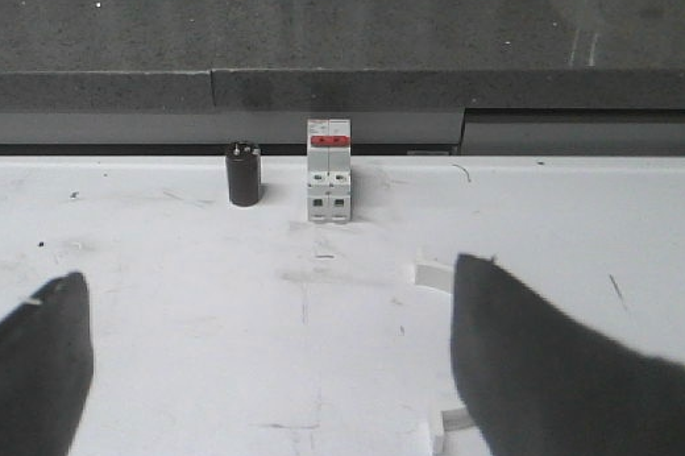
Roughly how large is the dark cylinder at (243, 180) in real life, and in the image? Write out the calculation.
Real size ≈ 5.8 cm
Edges: (243, 141), (243, 206)
Size in the image = 206 - 141 = 65 px
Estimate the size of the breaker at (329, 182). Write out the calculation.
Real size ≈ 8.3 cm
Edges: (329, 120), (329, 220)
Size in the image = 220 - 120 = 100 px
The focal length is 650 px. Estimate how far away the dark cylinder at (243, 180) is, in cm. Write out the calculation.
Depth = focal length * real size / size in the image = 650 * 5.8 / 65 = 58.0 cm
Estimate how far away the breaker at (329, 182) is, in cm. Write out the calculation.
Depth = focal length * real size / size in the image = 650 * 8.3 / 100 = 54.0 cm
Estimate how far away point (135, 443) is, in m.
0.391
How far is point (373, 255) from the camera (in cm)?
50.8
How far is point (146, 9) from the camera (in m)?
0.694
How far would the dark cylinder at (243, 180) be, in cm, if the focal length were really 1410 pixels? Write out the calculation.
Depth = focal length * real size / size in the image = 1410 * 5.8 / 65 = 125.8 cm
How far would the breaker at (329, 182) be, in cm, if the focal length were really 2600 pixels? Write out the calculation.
Depth = focal length * real size / size in the image = 2600 * 8.3 / 100 = 215.8 cm
